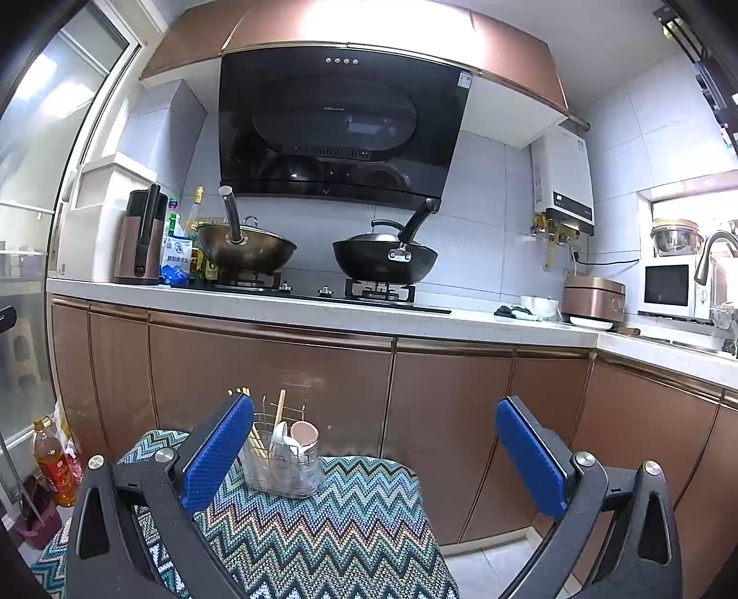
| the black hood at (342, 125) z-depth | 73.7 centimetres |
| farther object (the kettle at (139, 237) | the rice cooker at (593, 300)) | The rice cooker |
| nearest pick (the point at (494, 87), the point at (223, 378)) | The point at (223, 378) |
| the point at (573, 291) depth estimate | 104.0 centimetres |
